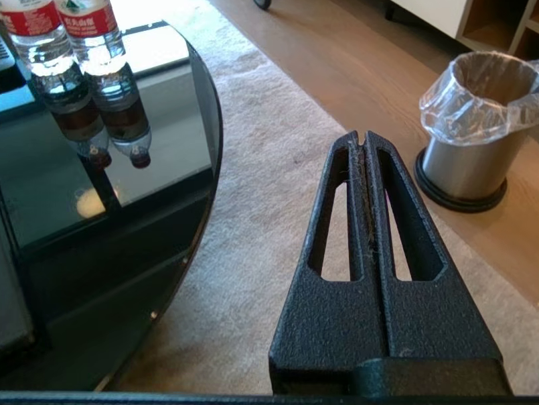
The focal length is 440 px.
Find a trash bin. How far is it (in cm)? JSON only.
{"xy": [476, 135], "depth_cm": 79.5}
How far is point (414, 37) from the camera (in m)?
1.58
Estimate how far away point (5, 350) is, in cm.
32.3
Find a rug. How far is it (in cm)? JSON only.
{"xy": [203, 355], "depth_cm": 78.2}
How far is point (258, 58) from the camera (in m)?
1.42
